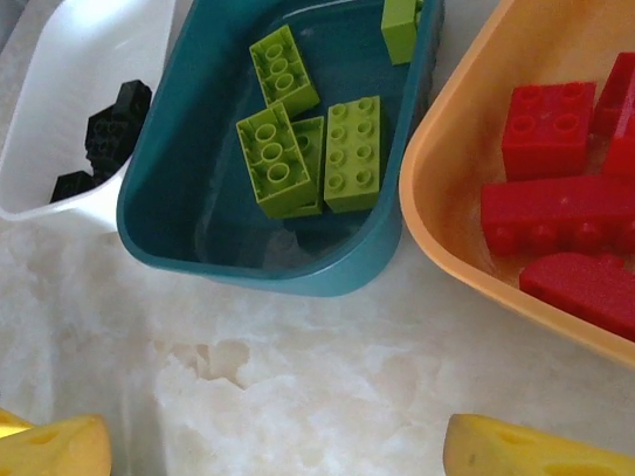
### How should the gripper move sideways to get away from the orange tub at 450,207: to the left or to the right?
left

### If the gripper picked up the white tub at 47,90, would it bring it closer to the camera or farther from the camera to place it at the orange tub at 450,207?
closer

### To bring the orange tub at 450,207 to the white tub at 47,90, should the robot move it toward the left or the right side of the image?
left

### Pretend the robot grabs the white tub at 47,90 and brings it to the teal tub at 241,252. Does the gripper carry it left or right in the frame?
right

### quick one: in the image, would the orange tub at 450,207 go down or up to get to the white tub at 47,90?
up

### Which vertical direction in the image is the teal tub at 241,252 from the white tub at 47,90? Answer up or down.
down

